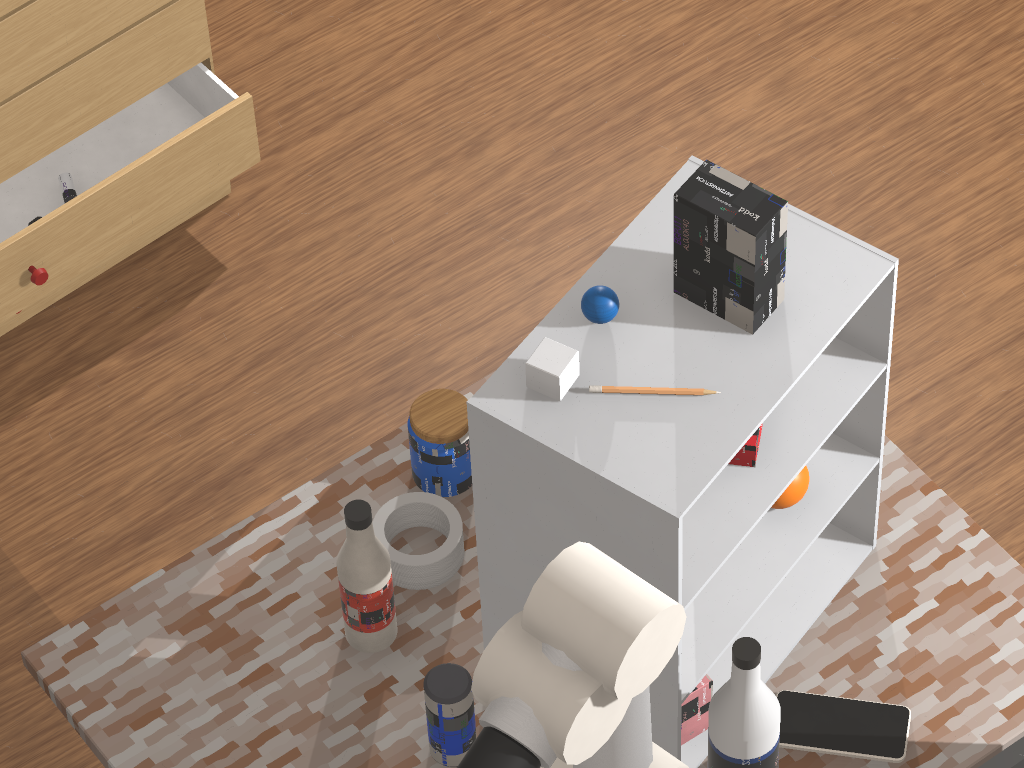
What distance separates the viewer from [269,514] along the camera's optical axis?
13.676ft

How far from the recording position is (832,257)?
371.8cm

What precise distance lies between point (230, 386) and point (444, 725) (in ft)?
5.33

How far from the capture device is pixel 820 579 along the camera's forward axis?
407.5 cm

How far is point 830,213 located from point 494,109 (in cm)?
58.1

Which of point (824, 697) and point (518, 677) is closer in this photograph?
point (518, 677)

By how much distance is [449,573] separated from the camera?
409.3 cm

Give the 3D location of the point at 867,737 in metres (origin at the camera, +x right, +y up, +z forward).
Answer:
(0.394, -0.391, 3.938)

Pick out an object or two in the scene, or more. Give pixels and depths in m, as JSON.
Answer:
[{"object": "bottle", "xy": [744, 715], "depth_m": 3.715}, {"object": "pencil", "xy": [650, 390], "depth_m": 3.607}]

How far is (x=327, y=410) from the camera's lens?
17.650 feet

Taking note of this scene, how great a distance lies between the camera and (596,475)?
3554 millimetres

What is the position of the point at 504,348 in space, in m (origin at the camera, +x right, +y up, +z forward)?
(-0.011, 0.054, 5.444)

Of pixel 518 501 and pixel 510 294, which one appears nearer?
pixel 518 501

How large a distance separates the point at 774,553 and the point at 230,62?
220.6 centimetres

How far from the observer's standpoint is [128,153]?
550.1 cm

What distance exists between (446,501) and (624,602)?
714 millimetres

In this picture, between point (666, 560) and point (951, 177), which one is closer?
point (666, 560)

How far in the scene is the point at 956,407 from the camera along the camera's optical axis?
17.529 feet
